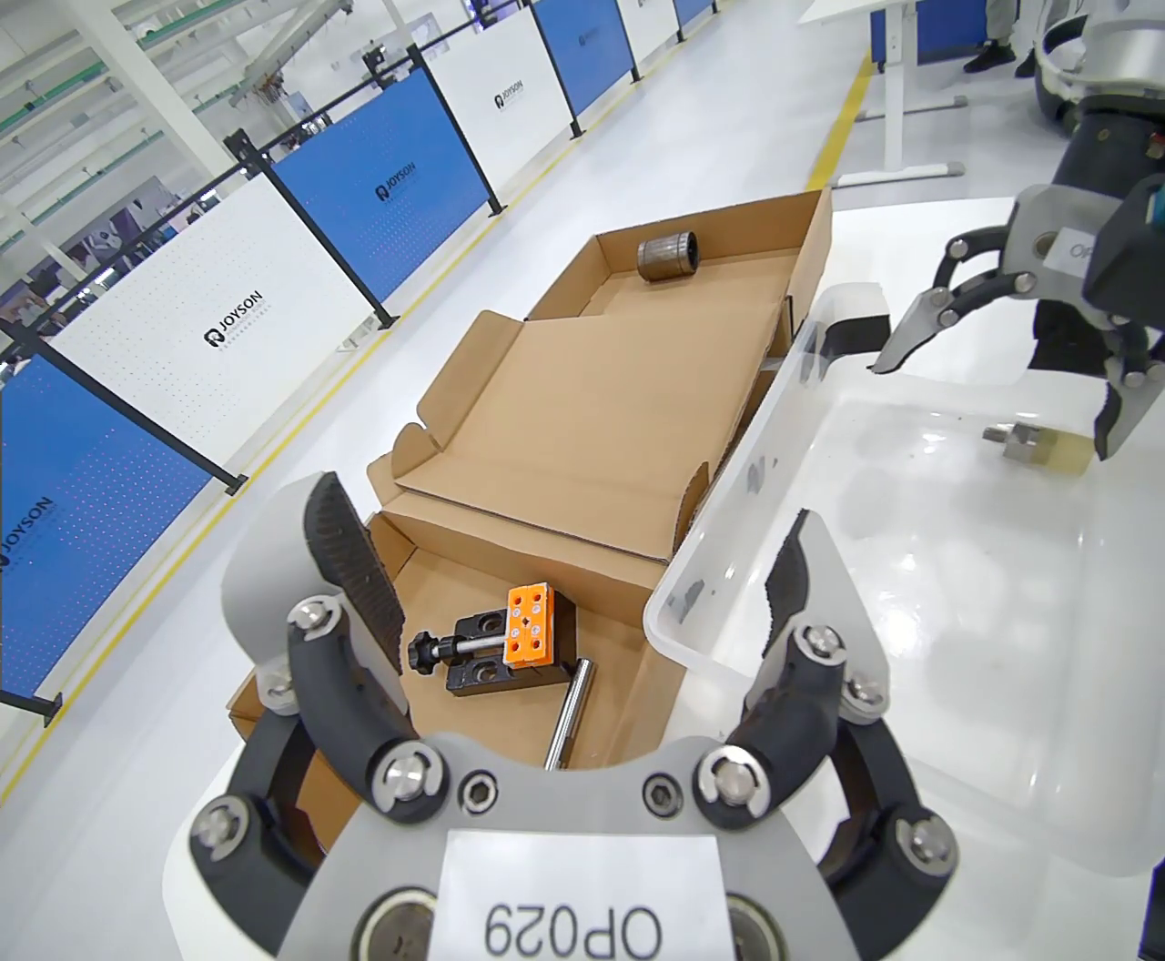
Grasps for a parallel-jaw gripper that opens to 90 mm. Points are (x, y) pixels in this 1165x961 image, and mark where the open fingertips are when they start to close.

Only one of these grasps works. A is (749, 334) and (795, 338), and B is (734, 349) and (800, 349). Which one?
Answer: A

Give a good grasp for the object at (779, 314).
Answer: [[747, 349], [786, 349]]

